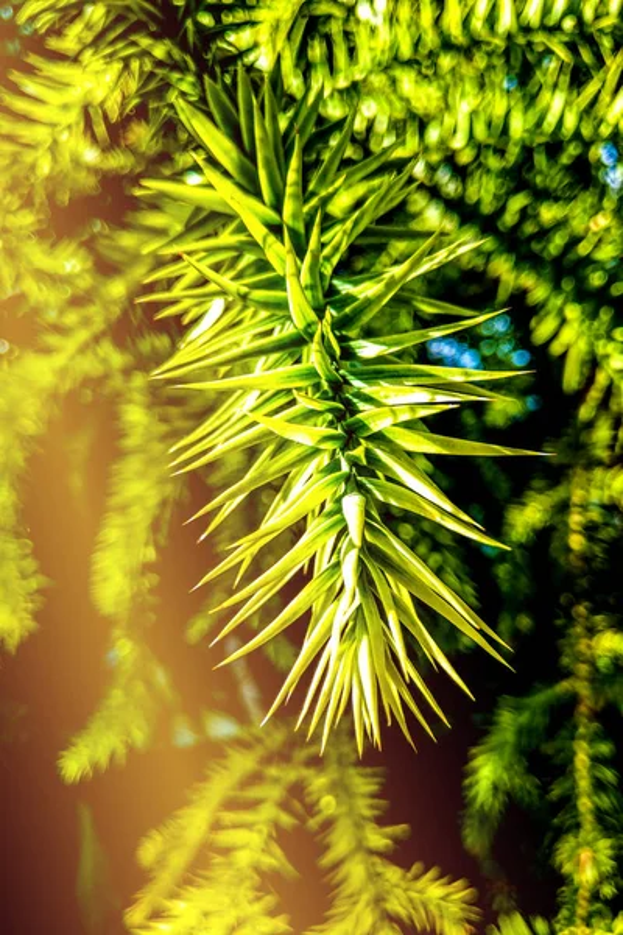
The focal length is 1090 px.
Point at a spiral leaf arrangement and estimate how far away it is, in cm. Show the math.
Position in the image: (320, 396)
Edge pixels: (240, 69), (376, 742)
Size in the image = √((376 - 240)² + (742 - 69)²) = 687 px
Real size ≈ 15.0 cm
Depth = focal length · real size / size in the image = 1090 · 15.0 / 687 = 23.8 cm
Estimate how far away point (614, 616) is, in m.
0.281
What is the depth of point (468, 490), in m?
0.287
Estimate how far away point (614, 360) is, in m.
0.257
